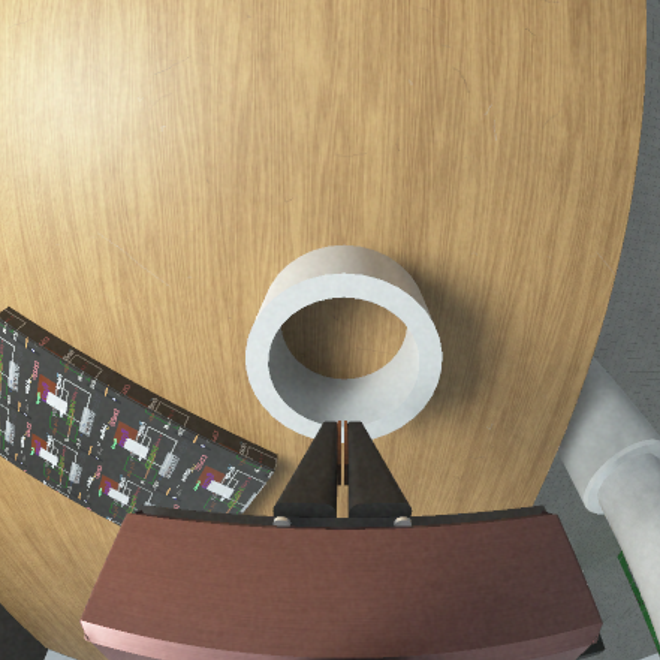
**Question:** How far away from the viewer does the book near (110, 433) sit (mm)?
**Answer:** The camera is 283 millimeters from the book near (110, 433).

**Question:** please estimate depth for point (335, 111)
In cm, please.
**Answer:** I'd estimate 20.3 centimeters.

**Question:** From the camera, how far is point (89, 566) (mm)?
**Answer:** Depth: 414 millimeters.

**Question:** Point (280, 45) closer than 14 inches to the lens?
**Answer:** yep

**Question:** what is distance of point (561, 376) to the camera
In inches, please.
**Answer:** Close to 10.6 inches.

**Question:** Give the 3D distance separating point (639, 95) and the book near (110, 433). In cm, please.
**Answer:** I get 41.9 centimeters.

